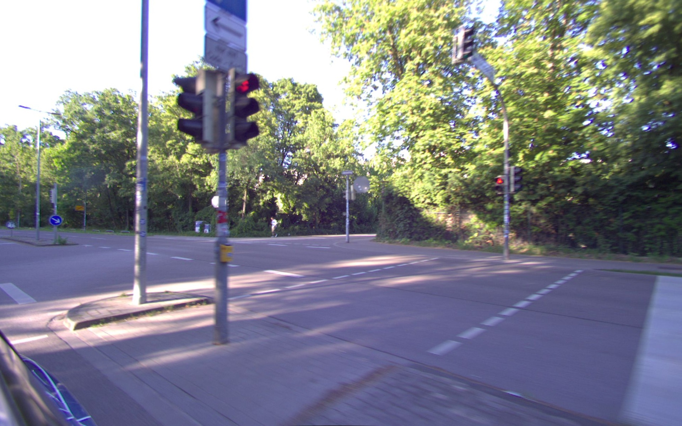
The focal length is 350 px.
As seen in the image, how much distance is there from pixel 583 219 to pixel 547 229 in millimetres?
1967

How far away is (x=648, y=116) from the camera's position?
11.0 m

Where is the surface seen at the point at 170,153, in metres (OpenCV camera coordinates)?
(-15.85, -5.48, 33.96)

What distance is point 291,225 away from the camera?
3981 cm

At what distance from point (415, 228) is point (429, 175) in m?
2.72

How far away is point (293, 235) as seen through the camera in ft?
113

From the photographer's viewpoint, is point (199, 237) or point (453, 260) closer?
point (453, 260)

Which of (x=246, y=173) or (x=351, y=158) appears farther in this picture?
(x=351, y=158)

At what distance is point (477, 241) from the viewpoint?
16.1m

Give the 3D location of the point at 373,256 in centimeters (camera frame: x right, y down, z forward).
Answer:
(151, 171, 1405)

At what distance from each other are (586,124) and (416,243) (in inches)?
345

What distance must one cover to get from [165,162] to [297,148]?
554 inches

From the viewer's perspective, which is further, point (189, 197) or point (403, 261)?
point (189, 197)

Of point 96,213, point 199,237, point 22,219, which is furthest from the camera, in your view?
point 22,219

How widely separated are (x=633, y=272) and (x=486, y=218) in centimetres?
616

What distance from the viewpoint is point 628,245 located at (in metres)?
12.5

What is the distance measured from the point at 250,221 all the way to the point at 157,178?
358 inches

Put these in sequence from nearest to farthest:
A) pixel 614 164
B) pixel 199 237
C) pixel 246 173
1. pixel 614 164
2. pixel 246 173
3. pixel 199 237

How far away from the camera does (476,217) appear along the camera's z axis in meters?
16.8

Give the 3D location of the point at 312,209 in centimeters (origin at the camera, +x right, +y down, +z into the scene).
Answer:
(-224, -17, 3338)

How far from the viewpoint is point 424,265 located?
11.3 meters

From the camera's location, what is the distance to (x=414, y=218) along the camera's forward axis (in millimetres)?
18510

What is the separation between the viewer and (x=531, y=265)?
1153 cm
